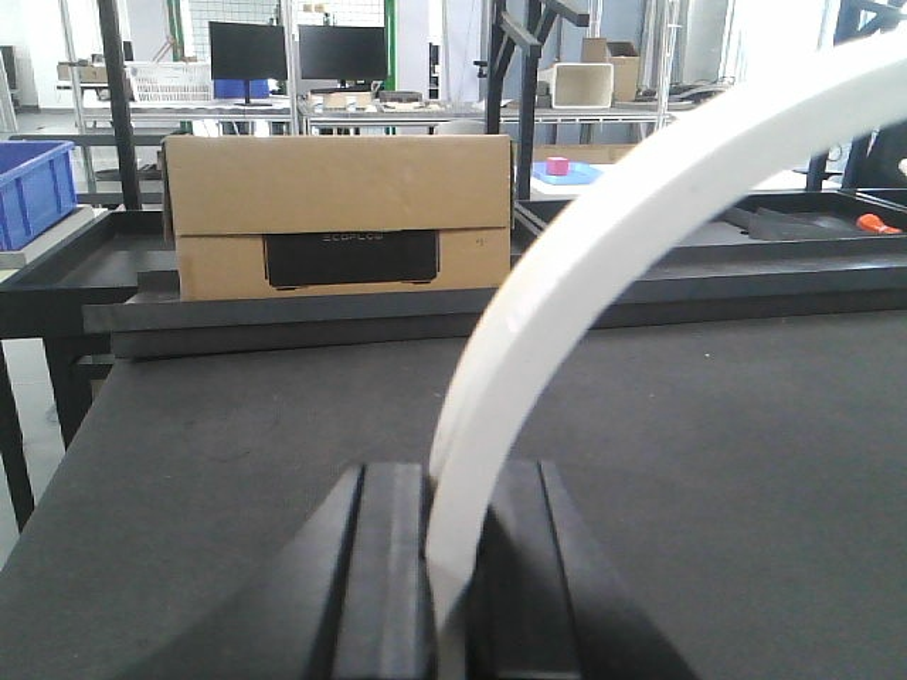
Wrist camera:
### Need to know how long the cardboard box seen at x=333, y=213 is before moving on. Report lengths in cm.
45.1

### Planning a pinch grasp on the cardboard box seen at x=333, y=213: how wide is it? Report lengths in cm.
21.0

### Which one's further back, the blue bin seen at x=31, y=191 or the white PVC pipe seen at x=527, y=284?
blue bin

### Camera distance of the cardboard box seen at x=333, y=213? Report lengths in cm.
93.0

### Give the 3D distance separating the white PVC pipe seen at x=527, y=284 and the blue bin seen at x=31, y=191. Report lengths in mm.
1630

